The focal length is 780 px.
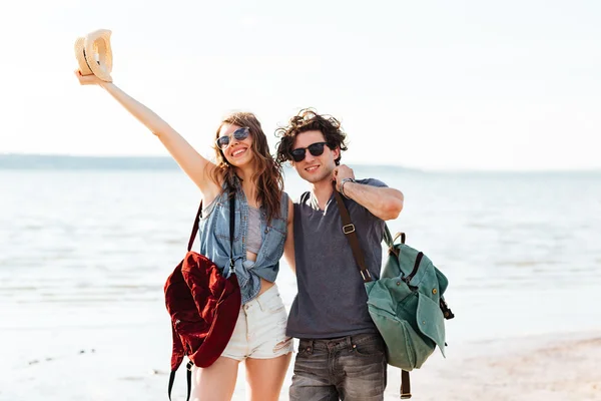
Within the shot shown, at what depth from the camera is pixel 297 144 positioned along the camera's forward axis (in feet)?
13.8

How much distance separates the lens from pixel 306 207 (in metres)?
4.22

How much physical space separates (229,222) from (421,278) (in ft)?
3.42

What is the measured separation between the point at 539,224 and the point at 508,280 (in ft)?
50.0

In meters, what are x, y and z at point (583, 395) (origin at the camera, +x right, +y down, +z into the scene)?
(2.38, 1.64, 6.53)

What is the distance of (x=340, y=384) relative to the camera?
3.96 metres

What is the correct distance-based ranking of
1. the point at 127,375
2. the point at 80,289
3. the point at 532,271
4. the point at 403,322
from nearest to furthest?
the point at 403,322 < the point at 127,375 < the point at 80,289 < the point at 532,271

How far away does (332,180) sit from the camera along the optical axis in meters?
4.15

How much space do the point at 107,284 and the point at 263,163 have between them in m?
9.06

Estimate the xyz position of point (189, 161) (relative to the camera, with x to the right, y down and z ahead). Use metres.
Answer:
(-0.60, -0.21, 4.20)

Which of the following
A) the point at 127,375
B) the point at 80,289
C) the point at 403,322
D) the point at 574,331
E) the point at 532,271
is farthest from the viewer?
the point at 532,271

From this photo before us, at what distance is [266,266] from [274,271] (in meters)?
0.09

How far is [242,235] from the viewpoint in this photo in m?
4.09

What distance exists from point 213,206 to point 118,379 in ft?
11.5

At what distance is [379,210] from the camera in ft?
12.8

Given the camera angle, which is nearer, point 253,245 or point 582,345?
point 253,245

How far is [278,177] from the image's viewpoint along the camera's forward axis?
4285 mm

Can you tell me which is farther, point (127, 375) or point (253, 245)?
point (127, 375)

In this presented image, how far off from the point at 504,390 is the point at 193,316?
3.68 m

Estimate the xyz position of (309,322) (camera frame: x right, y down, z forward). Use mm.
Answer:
(43, 618, 3943)

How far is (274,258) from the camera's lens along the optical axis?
415 centimetres

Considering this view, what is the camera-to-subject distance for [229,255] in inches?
160

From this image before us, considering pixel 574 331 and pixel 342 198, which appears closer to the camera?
pixel 342 198
